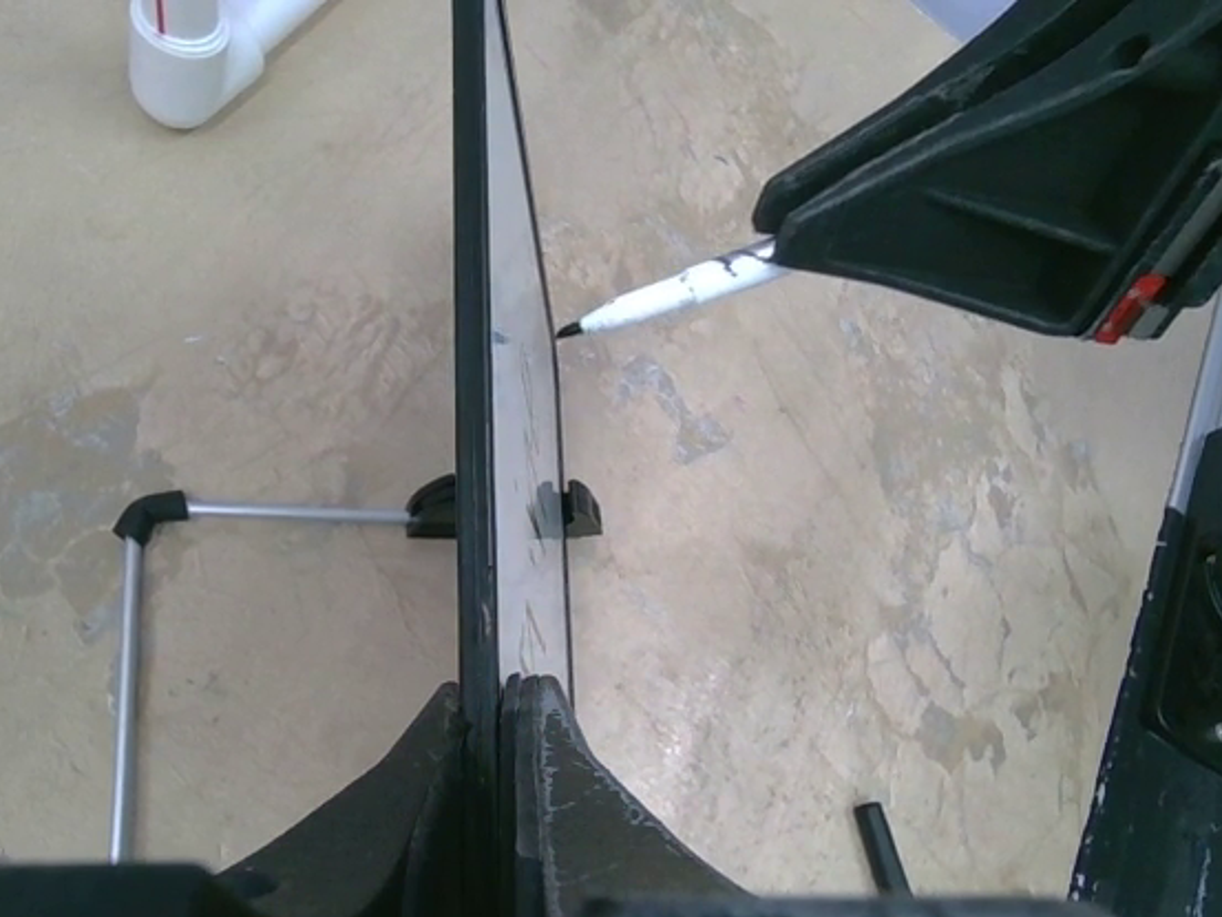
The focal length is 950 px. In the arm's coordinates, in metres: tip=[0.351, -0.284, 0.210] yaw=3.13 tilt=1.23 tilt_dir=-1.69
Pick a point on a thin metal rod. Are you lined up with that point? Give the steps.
Thin metal rod: at (131, 546)
Spot straight below the gripper: (352, 806)
Offset right in the picture ≈ -0.081 m
Offset up in the picture ≈ 0.081 m
Picture right, in the arm's axes = (cos(yaw), sin(yaw)) = (cos(3.13), sin(3.13)) = (-1.000, 0.012)
Picture up, in the arm's axes = (-sin(yaw), cos(yaw)) = (-0.012, -1.000)
Move = offset right * picture right + offset up * picture up = -0.081 * (-1.000, 0.012) + 0.081 * (-0.012, -1.000) = (0.080, -0.082) m
Goal = tip + move = (0.351, -0.284) + (0.080, -0.082) = (0.431, -0.366) m
Distance to move = sqrt(0.080^2 + (-0.082)^2) = 0.115 m
Lined up (within 0.02 m)? 0.115 >= 0.02, so no
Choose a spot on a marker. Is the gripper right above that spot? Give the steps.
Marker: at (743, 266)
Spot straight below the gripper: (352, 806)
Offset right in the picture ≈ 0.065 m
Offset up in the picture ≈ 0.115 m
Picture right, in the arm's axes = (cos(yaw), sin(yaw)) = (cos(3.13), sin(3.13)) = (-1.000, 0.012)
Picture up, in the arm's axes = (-sin(yaw), cos(yaw)) = (-0.012, -1.000)
Move = offset right * picture right + offset up * picture up = 0.065 * (-1.000, 0.012) + 0.115 * (-0.012, -1.000) = (-0.066, -0.114) m
Goal = tip + move = (0.351, -0.284) + (-0.066, -0.114) = (0.285, -0.398) m
Distance to move = sqrt((-0.066)^2 + (-0.114)^2) = 0.132 m
Lined up (within 0.02 m)? 0.132 >= 0.02, so no
